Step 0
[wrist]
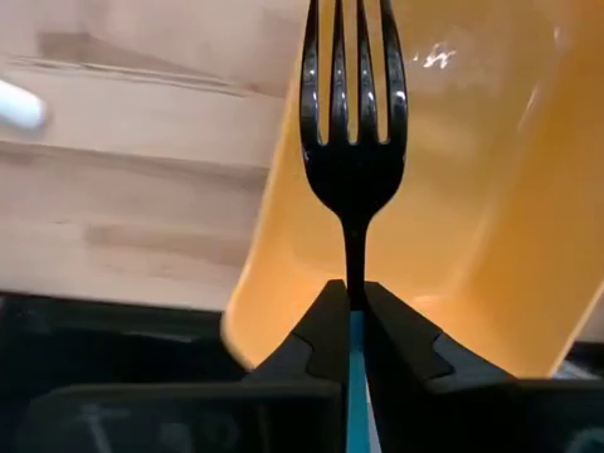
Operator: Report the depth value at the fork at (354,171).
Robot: 3.7 inches
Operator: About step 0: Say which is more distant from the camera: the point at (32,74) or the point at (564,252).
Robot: the point at (32,74)
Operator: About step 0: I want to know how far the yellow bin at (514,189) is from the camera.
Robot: 8.6 inches
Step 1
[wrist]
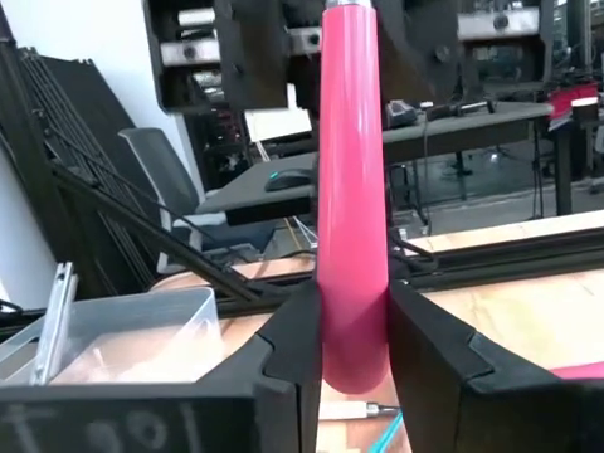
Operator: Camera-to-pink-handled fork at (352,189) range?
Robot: 3.8 inches
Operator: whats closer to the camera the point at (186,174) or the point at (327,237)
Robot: the point at (327,237)
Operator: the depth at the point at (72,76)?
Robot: 91.6 inches
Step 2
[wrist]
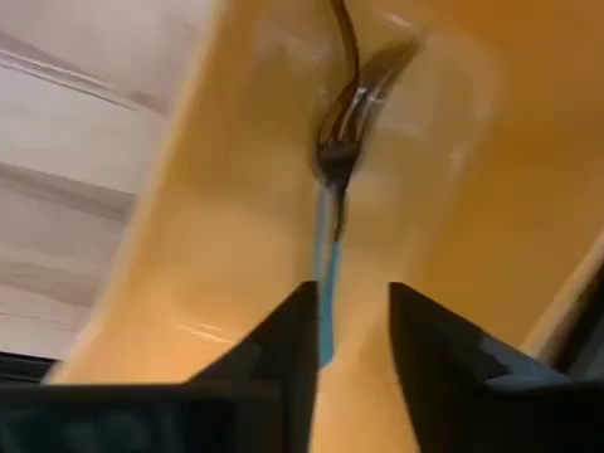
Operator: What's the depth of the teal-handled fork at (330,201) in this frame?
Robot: 7.7 inches
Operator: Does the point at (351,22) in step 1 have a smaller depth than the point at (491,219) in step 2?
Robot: yes
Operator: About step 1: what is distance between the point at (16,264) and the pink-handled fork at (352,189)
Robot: 86.1 inches
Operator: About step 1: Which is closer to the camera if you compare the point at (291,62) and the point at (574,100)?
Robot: the point at (291,62)
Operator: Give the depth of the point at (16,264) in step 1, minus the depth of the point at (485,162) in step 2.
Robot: 65.6 inches
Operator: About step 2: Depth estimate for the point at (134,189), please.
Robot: 7.3 inches
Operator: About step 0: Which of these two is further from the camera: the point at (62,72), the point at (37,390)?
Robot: the point at (37,390)
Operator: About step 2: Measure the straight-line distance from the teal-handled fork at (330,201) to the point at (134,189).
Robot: 3.5 inches
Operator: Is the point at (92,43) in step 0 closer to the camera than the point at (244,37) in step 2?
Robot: no
